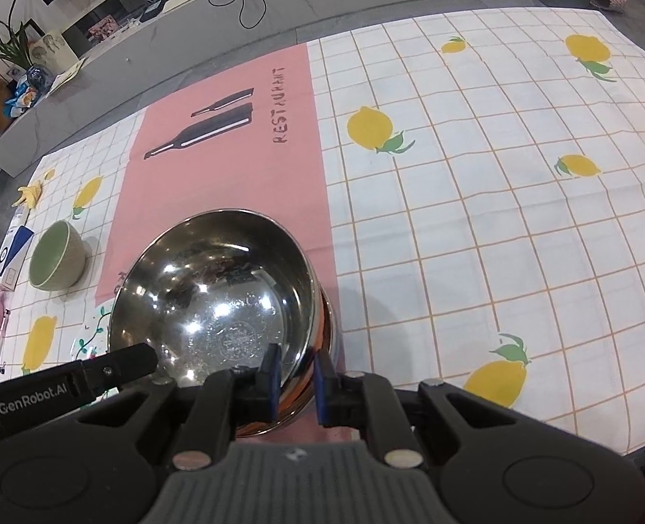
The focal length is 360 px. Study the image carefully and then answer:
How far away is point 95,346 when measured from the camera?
0.309 meters

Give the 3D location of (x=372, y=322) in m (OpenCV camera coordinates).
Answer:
(0.038, 0.046, 0.271)

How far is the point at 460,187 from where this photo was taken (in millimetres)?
298

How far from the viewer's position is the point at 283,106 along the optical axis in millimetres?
410

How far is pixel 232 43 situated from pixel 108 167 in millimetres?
1093

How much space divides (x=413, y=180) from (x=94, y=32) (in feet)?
6.143

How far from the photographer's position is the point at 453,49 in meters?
0.381

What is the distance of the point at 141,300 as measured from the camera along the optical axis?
0.185 m

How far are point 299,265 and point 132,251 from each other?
300 millimetres

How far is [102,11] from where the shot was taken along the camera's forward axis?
3.866 feet

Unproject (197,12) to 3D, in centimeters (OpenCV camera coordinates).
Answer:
(-47.2, -99.1, 110.9)

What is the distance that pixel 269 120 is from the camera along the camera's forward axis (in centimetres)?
40.6

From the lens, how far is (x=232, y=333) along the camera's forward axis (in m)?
0.187

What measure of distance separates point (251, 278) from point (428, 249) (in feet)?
0.506

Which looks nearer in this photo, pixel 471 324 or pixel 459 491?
pixel 459 491

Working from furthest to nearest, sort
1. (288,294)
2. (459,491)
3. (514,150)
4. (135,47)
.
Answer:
(135,47), (514,150), (288,294), (459,491)

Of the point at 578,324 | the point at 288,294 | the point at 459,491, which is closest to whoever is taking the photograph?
the point at 459,491

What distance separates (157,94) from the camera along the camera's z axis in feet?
4.459

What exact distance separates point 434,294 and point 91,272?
0.399 meters

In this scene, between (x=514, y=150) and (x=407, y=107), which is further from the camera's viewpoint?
(x=407, y=107)

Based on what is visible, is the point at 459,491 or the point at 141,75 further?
the point at 141,75

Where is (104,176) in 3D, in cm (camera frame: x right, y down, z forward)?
(-33.6, -13.6, 47.7)

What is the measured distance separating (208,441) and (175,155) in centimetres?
44.5
